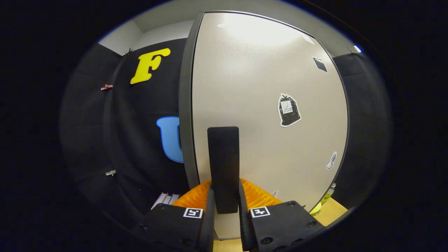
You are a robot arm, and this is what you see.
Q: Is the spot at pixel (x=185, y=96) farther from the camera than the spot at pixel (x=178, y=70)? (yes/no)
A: no
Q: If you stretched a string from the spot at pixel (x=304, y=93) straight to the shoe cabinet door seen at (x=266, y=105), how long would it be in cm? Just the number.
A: 8.0
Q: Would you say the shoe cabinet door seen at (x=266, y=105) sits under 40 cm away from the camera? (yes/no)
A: yes
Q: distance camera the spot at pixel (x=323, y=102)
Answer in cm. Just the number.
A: 15.4
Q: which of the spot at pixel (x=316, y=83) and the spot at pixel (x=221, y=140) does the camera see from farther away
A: spot at pixel (x=316, y=83)
